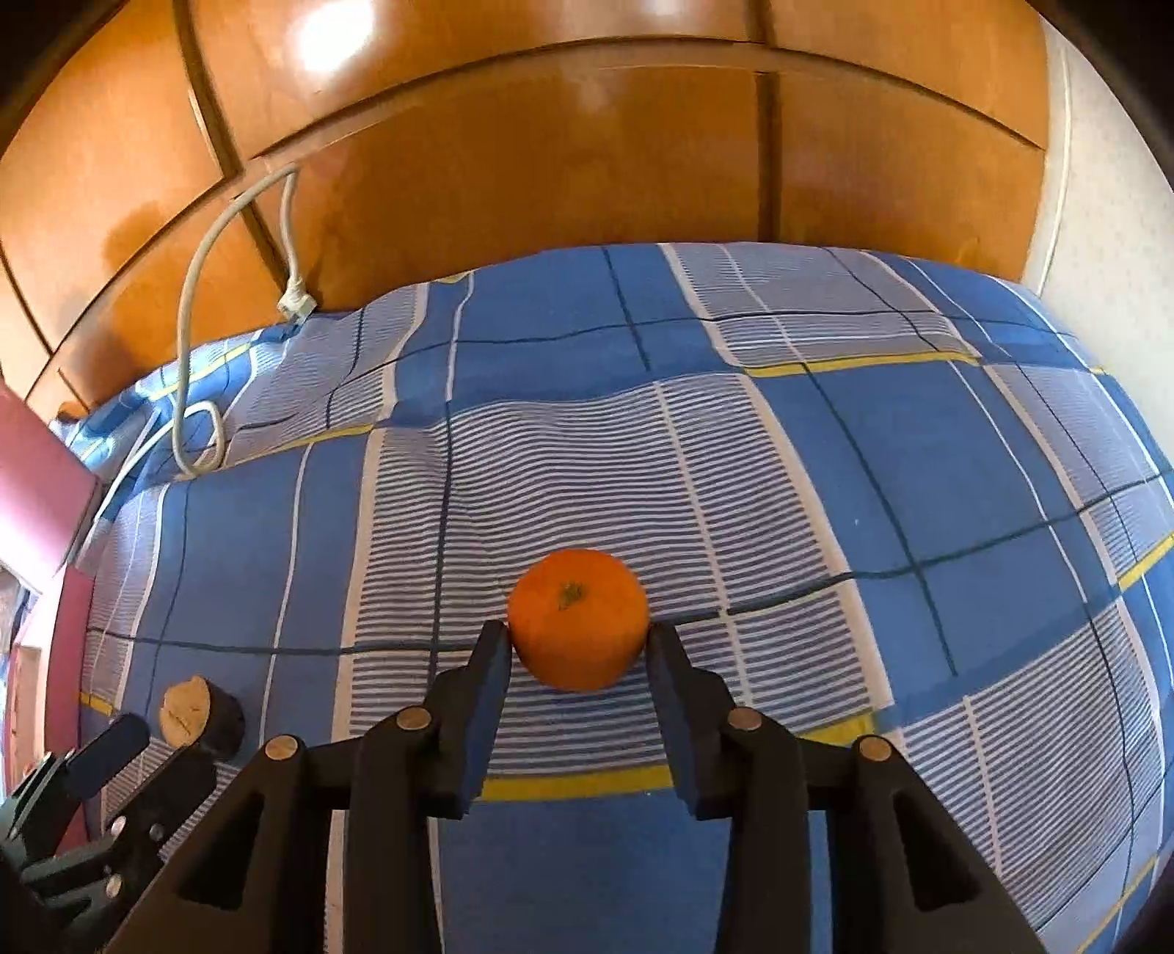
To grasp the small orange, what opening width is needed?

3.7 centimeters.

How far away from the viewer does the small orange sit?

10.9 centimeters.

